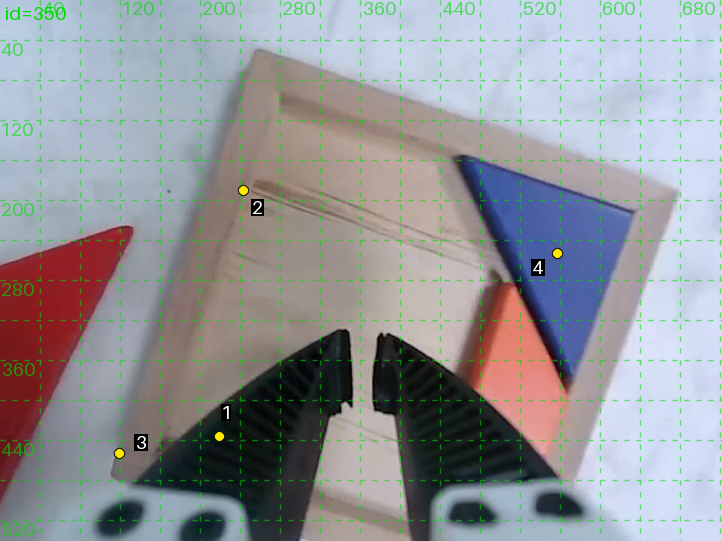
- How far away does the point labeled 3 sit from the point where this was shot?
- The point labeled 3 is at a depth of 5.6in.
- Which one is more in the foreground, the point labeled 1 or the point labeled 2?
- Of the point labeled 1 and the point labeled 2, the camera is closer to the point labeled 1.
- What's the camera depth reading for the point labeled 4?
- Along the camera's viewing axis, the point labeled 4 is 5.4in out.
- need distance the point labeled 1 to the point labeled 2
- Between the point labeled 1 and the point labeled 2, the distance is 2.7in.
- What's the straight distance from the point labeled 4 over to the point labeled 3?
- The vector from the point labeled 4 to the point labeled 3 has a length of 5.1in.
